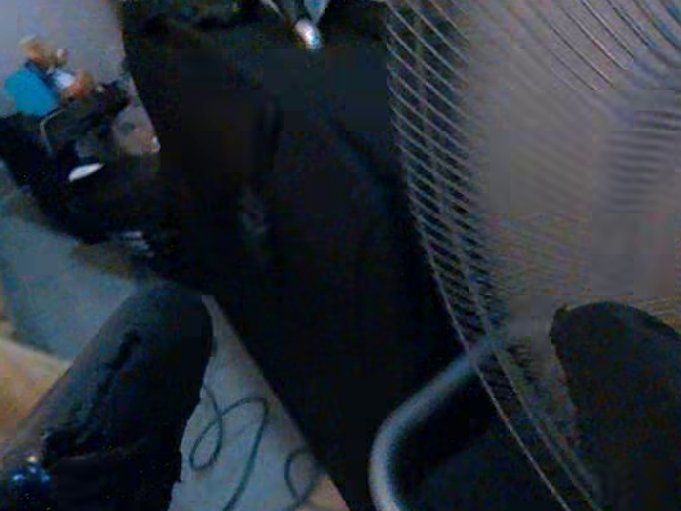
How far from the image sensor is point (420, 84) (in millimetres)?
235

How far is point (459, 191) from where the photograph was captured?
0.250 meters

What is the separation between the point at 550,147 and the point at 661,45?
5.3 cm

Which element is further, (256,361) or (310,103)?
(256,361)

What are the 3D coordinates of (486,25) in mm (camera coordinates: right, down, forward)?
(54, -86, 195)

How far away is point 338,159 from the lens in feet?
1.201

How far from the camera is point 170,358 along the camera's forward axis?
7.8 centimetres

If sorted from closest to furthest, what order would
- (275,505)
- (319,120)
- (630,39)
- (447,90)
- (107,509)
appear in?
(107,509), (630,39), (447,90), (319,120), (275,505)

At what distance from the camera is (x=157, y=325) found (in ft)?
0.259

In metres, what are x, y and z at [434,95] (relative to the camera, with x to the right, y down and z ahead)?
(0.042, -0.071, 0.232)

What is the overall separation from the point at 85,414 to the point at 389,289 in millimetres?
331

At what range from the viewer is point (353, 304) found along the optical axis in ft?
1.427

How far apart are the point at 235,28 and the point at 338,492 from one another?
629 millimetres

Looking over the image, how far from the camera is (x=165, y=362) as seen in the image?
76 millimetres

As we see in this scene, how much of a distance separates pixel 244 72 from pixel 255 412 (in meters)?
0.598

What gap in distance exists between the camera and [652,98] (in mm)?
164

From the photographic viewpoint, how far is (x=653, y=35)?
5.98 inches

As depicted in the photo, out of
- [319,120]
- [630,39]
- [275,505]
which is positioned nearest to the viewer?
[630,39]

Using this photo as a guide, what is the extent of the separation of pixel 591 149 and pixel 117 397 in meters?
0.180

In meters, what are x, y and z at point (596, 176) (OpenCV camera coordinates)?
(0.095, -0.029, 0.192)

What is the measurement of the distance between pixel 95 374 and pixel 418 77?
0.203 m

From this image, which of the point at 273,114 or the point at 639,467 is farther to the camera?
the point at 273,114

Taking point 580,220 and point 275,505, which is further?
point 275,505
